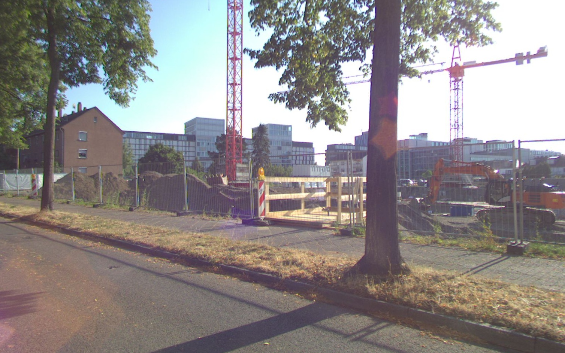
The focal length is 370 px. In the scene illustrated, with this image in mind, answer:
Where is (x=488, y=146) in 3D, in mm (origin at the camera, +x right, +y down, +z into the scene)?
(3890, -555, 7162)

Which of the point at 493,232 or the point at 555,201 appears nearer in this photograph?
the point at 493,232

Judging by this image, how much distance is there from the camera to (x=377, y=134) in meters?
5.06

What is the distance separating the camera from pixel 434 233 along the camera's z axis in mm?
26530

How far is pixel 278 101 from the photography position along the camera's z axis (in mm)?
7712

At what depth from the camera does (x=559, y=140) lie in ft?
21.1

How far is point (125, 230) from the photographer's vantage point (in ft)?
34.0

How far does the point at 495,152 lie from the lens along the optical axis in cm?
710

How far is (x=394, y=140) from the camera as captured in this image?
200 inches

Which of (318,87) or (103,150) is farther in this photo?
(103,150)

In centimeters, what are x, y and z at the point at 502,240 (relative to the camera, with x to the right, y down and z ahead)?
(419, 118, 728)

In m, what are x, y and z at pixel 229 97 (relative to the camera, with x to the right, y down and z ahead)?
(-9.51, -13.88, 67.12)

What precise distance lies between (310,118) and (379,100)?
348 centimetres

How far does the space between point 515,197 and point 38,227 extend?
43.1 ft

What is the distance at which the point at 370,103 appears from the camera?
5.11 meters

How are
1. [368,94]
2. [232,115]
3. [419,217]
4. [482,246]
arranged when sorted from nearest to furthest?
[368,94], [482,246], [419,217], [232,115]

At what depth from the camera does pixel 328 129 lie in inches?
307

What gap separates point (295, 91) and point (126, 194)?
36.0m

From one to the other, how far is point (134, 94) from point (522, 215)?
1578 centimetres

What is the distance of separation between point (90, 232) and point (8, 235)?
8.46 ft

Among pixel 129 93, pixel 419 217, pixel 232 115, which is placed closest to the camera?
pixel 129 93

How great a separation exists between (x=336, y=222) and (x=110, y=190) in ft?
116
